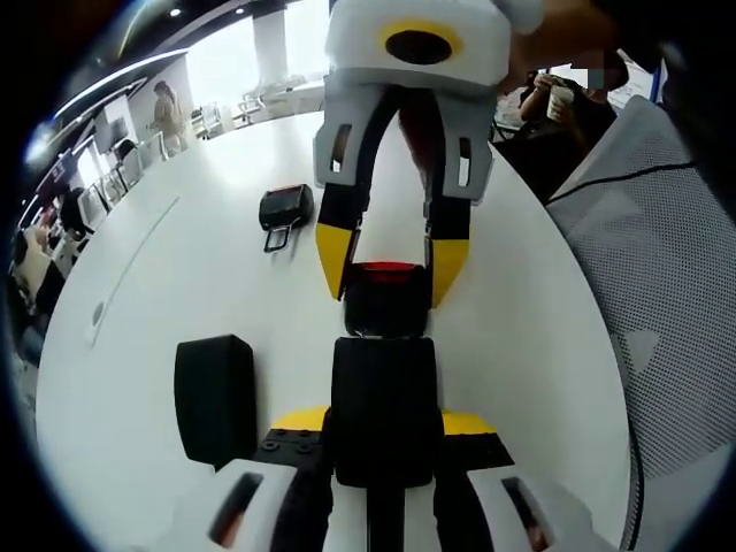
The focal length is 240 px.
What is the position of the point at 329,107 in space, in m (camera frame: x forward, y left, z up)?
(0.097, 0.026, 0.095)

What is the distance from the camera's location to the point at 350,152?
0.359 ft

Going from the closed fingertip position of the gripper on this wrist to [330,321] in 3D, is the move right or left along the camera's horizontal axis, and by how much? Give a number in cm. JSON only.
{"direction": "left", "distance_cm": 3.4}

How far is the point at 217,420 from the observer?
0.089 meters

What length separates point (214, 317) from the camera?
15.0 cm

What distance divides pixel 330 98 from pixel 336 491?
7.95 inches

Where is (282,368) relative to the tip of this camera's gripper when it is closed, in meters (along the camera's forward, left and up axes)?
(0.015, 0.061, 0.013)

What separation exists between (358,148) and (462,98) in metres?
0.063

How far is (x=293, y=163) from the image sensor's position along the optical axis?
29.7 centimetres

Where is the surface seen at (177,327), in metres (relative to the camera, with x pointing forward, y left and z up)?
(0.144, 0.162, -0.028)

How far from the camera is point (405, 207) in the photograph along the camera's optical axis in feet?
0.717

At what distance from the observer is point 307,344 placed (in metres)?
0.140

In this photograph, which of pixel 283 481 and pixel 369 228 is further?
pixel 369 228

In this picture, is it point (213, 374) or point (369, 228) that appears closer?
point (213, 374)

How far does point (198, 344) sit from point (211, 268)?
10.1 centimetres

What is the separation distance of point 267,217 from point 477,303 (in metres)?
0.186

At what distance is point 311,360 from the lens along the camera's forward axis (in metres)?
0.134

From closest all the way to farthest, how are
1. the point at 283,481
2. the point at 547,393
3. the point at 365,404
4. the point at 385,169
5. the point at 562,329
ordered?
the point at 283,481 → the point at 365,404 → the point at 547,393 → the point at 562,329 → the point at 385,169

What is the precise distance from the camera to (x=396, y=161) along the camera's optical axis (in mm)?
283

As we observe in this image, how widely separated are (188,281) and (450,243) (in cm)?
21.9

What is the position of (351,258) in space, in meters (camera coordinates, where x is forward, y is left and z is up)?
(0.138, 0.016, 0.019)

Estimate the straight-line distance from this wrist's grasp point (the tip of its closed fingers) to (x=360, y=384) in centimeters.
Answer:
2.8

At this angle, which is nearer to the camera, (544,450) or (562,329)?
(544,450)

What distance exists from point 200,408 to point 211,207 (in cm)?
26.0

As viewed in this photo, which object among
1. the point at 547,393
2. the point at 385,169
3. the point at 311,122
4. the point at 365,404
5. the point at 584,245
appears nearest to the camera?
the point at 365,404

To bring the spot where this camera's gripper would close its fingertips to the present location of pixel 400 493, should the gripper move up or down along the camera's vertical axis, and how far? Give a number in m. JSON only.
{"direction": "down", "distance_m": 0.025}

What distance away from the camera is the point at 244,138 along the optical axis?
45.1cm
